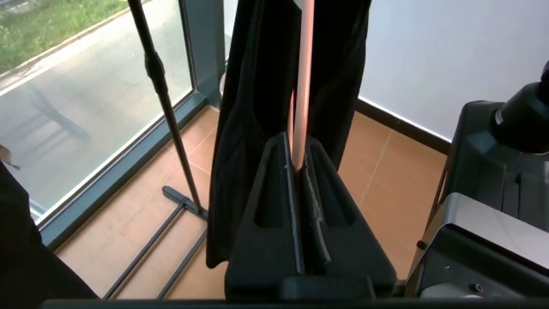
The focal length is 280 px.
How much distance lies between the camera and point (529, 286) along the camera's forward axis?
0.329 metres

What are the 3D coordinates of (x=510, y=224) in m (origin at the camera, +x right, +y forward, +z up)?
(0.306, 0.353, -0.091)

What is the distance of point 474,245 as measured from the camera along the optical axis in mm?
350

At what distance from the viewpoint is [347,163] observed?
162.8cm

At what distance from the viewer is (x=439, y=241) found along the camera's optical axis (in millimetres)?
369

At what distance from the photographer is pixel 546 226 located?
356 mm

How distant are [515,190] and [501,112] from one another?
0.419 feet

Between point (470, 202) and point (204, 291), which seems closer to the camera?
point (470, 202)

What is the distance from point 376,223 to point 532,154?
1.069 meters

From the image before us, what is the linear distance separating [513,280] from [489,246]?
0.044 m

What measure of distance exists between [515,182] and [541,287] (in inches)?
5.44

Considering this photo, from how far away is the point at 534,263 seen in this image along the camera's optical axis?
0.326 m

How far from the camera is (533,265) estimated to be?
1.076ft

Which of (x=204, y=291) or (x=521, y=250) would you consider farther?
(x=204, y=291)

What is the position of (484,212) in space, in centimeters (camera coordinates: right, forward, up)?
(28.0, 36.4, -7.8)

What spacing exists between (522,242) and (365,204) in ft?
3.811

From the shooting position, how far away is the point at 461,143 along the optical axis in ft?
1.478

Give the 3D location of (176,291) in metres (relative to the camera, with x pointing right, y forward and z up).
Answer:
(-0.382, 1.107, -0.551)

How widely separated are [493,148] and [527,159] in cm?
4.5

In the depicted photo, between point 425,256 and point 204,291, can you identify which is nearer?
point 425,256

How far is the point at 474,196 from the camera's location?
1.262ft
